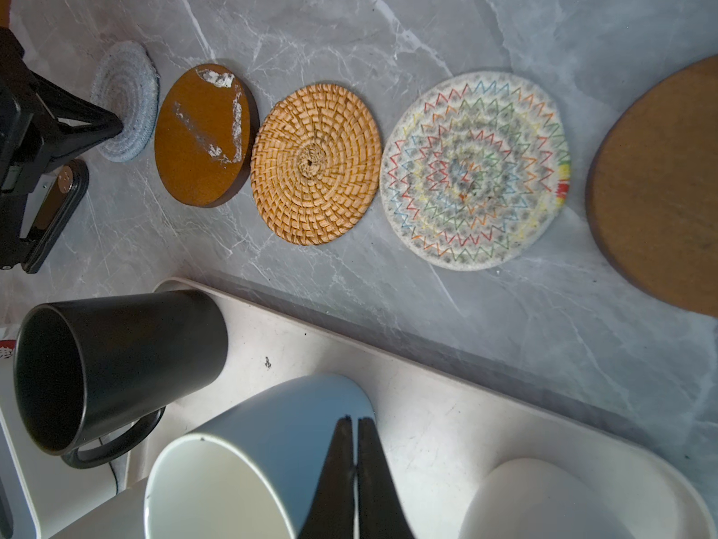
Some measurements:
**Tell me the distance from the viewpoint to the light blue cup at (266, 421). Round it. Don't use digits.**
Thirteen centimetres

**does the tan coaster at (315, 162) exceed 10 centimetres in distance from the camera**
Yes

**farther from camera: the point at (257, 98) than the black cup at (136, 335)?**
Yes

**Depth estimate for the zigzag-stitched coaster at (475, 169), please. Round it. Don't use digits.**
Seventeen centimetres

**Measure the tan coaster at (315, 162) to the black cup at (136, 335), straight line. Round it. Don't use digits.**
Sixteen centimetres

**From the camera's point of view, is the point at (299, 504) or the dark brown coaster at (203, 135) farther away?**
The dark brown coaster at (203, 135)

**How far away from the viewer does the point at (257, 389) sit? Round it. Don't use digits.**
Twenty-four centimetres

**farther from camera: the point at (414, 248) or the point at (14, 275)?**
The point at (14, 275)

